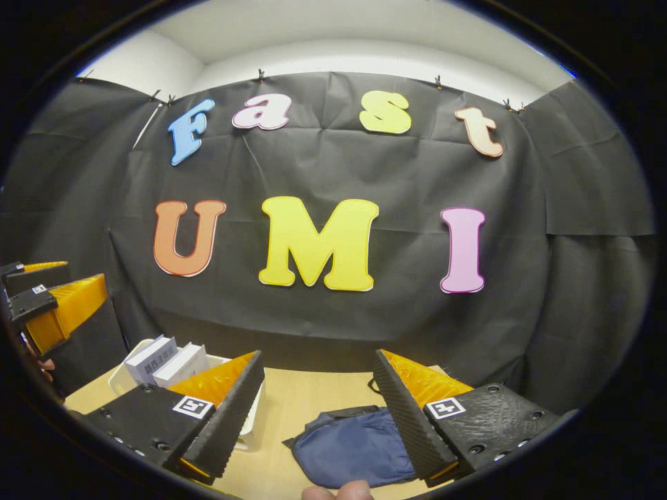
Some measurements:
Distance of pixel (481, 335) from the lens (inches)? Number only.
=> 25.4
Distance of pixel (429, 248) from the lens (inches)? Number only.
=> 26.0
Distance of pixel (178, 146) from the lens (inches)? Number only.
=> 27.9
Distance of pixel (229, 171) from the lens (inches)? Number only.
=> 27.4
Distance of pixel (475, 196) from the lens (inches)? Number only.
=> 25.3
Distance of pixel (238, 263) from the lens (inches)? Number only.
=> 26.9
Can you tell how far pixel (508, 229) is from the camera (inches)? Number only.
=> 24.4
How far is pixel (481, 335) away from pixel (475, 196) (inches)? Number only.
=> 22.4
